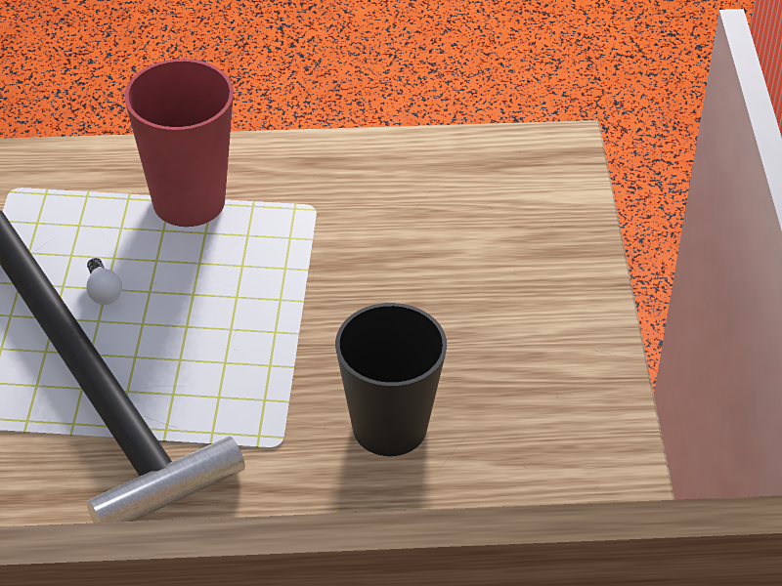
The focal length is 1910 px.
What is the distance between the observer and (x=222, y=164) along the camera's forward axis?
1.493 meters

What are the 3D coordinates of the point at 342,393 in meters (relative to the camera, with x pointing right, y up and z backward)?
(-0.036, -0.074, -1.409)

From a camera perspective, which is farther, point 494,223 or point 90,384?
point 494,223

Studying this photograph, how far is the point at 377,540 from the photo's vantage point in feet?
2.662

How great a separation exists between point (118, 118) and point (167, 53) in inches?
6.79

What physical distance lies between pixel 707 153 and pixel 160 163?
0.473 metres

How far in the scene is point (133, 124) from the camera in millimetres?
1457

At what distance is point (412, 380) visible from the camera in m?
1.298

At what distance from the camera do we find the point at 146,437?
1344 millimetres

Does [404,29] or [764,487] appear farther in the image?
[404,29]

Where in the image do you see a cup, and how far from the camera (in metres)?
[390, 357], 1.376 metres

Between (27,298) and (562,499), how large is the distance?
1.417 feet

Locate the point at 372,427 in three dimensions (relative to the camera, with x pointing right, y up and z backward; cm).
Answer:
(-1.3, -9.5, -134.1)

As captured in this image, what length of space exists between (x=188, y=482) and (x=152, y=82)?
34.4cm

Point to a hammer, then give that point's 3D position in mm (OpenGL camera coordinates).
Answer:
(113,403), at (-198, -79, -1364)

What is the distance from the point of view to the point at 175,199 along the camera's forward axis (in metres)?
1.499

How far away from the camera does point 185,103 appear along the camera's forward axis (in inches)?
59.59

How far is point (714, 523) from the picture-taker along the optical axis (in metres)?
0.820
